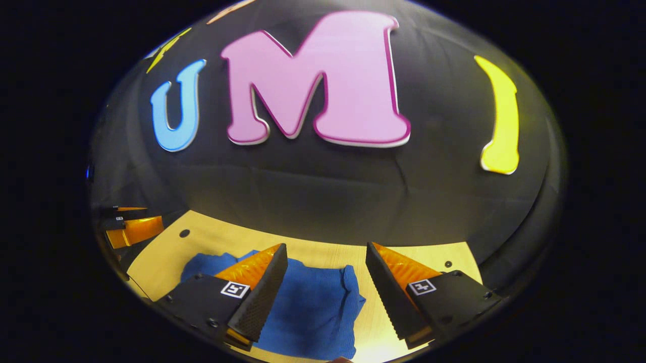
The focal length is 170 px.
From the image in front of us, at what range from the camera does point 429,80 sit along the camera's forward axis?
0.164 meters

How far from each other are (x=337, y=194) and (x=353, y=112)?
0.183 m

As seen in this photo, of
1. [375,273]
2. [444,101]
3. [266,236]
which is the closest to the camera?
[375,273]

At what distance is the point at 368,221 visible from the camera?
0.357m

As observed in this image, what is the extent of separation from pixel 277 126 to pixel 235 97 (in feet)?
0.389

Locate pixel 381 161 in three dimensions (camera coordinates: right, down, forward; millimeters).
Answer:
(102, -48, 271)

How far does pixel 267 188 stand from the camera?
357 mm

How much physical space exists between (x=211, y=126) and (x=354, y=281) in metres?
0.516

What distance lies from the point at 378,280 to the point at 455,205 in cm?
33.3

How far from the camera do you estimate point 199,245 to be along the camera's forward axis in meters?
0.372

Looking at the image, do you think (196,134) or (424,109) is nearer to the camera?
(424,109)

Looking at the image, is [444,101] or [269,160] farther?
[269,160]

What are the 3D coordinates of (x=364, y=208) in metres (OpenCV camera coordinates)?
(0.088, 0.058, 0.339)

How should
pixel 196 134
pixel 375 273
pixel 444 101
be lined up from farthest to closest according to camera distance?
pixel 196 134, pixel 444 101, pixel 375 273

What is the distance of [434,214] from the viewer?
311mm

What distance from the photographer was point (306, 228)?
0.410 m

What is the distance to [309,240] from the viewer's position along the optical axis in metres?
0.440

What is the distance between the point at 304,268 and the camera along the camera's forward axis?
0.327 metres

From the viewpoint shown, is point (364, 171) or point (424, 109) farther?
point (364, 171)

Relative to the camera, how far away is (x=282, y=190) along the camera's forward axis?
351mm

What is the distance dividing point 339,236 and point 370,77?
0.408 metres

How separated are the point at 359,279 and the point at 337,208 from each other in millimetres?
195

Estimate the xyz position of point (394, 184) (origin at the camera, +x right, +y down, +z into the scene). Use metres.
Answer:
(0.135, -0.003, 0.290)
